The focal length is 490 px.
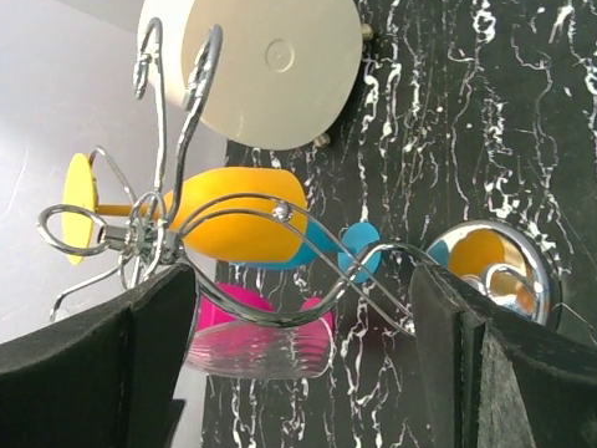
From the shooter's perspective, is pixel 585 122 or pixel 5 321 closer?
pixel 585 122

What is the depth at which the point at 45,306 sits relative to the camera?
2.470ft

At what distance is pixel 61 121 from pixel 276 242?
1.890 ft

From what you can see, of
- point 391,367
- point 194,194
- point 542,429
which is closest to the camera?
point 542,429

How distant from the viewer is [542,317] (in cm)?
38.2

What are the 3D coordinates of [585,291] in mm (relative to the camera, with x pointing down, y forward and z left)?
(54, 372, -227)

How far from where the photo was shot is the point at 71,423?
76mm

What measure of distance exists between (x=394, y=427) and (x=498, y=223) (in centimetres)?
23.7

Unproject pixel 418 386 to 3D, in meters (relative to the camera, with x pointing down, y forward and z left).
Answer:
(0.163, 0.485, -0.121)

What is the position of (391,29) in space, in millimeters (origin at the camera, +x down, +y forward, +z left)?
(-250, 618, -119)

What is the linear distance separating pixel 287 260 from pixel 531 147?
0.795 feet

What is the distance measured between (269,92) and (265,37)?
6.2 cm

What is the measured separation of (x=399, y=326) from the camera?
507 mm

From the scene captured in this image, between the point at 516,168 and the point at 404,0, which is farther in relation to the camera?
the point at 404,0

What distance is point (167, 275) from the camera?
12.9cm

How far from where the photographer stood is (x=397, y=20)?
2.008 ft

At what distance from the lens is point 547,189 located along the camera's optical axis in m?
0.411

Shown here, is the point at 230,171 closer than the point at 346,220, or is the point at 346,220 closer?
the point at 230,171

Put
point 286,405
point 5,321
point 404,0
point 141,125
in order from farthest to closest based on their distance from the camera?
point 141,125 > point 5,321 > point 286,405 > point 404,0

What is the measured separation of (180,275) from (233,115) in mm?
462

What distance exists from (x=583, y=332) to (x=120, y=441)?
37.7 cm

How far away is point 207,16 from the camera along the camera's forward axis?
51.3cm

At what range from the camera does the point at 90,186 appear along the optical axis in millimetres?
308
